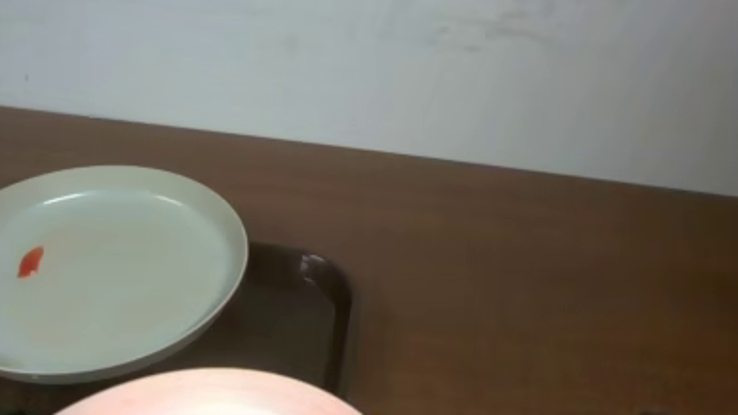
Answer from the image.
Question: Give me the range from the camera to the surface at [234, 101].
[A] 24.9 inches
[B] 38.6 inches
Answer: A

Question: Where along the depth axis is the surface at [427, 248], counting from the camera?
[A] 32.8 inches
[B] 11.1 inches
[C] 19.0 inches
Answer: C

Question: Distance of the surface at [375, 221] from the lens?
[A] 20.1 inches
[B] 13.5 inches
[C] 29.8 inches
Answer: A

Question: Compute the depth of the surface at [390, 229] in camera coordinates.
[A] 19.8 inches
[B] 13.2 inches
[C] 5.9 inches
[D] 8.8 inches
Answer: A

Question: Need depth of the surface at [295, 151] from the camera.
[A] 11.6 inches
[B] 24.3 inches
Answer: B

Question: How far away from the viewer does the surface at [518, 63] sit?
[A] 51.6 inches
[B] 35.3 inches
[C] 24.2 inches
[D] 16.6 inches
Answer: C

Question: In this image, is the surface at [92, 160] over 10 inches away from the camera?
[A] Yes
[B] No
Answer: A

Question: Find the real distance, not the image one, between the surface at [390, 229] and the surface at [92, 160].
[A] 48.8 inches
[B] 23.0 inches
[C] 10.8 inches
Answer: C

